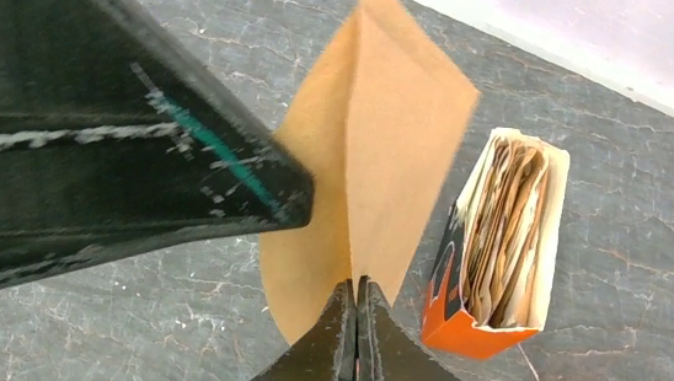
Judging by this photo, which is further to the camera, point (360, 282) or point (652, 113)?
point (652, 113)

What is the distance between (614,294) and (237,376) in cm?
33.3

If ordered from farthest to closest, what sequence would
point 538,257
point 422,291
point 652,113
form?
point 652,113 > point 422,291 > point 538,257

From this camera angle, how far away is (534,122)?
0.531 meters

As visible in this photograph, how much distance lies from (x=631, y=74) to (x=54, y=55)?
59.4 cm

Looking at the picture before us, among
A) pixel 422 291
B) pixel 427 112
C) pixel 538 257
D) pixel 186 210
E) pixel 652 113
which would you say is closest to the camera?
pixel 186 210

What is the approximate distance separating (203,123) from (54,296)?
1.325 ft

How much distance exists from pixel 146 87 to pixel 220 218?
0.030 metres

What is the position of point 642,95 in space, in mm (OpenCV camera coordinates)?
(324, -101, 553)

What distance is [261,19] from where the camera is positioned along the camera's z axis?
0.573m

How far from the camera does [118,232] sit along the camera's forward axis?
0.339 ft

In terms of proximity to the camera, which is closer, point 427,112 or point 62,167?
point 62,167

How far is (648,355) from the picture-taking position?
1.415ft

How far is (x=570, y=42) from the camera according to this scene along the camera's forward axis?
1.851 feet

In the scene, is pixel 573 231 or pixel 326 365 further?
pixel 573 231

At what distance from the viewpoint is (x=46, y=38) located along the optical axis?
87 mm

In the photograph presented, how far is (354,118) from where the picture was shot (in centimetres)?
13.7

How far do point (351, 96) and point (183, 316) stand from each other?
1.140 ft

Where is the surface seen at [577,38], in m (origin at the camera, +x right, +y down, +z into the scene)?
(0.254, -0.159, 0.560)

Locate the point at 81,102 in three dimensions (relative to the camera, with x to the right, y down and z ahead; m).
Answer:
(-0.043, -0.015, 0.093)

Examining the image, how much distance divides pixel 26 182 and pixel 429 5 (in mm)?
559

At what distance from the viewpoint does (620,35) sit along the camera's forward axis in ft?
1.748

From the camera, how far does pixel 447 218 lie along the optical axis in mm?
478
